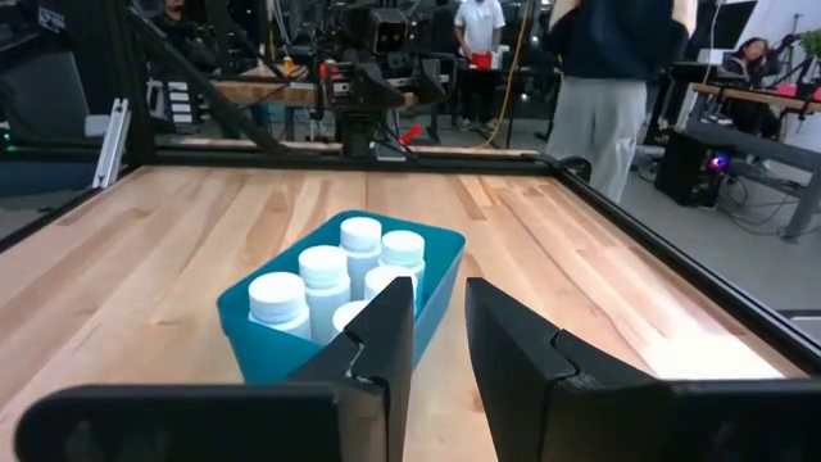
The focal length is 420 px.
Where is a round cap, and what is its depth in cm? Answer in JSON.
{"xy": [403, 243], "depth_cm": 29.2}
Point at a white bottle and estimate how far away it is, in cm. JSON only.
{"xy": [280, 312], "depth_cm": 26.2}
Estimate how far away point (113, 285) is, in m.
0.383
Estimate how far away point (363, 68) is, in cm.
52.3
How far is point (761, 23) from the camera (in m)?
3.084
